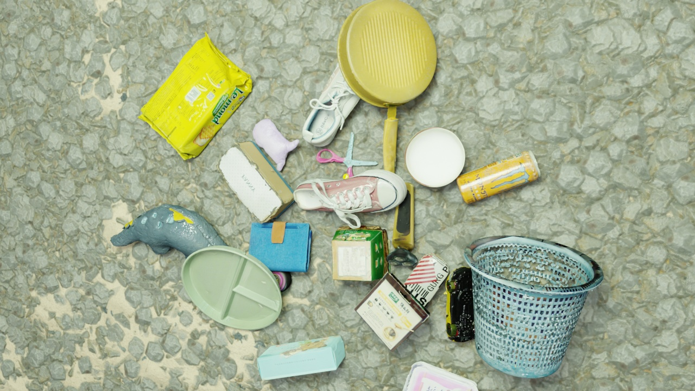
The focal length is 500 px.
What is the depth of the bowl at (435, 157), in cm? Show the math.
Opposite edges: (405, 157), (465, 157)
Real span across the view ≈ 11.7 cm
Apparent span = 465 − 405 = 60 px
Depth = focal length × real span / apparent span = 500 × 11.7 / 60 = 97.5 cm
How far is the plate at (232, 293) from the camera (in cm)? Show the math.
Opposite edges: (184, 287), (279, 288)
Real span across the view ≈ 20.3 cm
Apparent span = √((279 − 184)² + (288 − 287)²) = 95 px
Depth = focal length × real span / apparent span = 500 × 20.3 / 95 = 106.8 cm
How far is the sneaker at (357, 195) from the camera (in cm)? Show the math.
Opposite edges: (299, 207), (407, 190)
Real span across the view ≈ 21.5 cm
Apparent span = √((407 − 299)² + (207 − 190)²) = 109 px
Depth = focal length × real span / apparent span = 500 × 21.5 / 109 = 98.6 cm
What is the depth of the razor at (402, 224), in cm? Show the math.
Opposite edges: (407, 182), (407, 266)
Real span across the view ≈ 16.7 cm
Apparent span = 266 − 182 = 84 px
Depth = focal length × real span / apparent span = 500 × 16.7 / 84 = 99.4 cm
